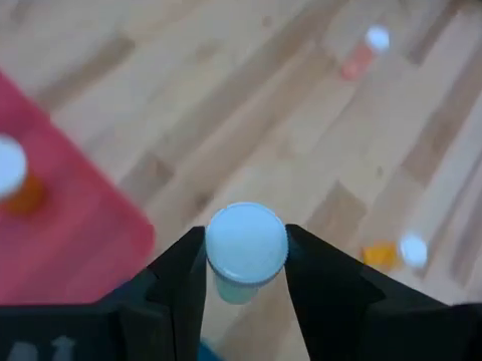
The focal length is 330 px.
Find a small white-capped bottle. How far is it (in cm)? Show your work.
Pixel: (245, 244)
Edge pixels: (233, 204), (260, 288)
Size in the image = sqrt((260 - 233)^2 + (288 - 204)^2) = 88 px
Physical size: about 2.5 cm
Distance = focal length * physical size / size in the image = 330 * 2.5 / 88 = 9.4 cm
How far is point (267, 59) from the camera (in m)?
0.394
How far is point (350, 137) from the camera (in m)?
0.385
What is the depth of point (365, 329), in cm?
5.7
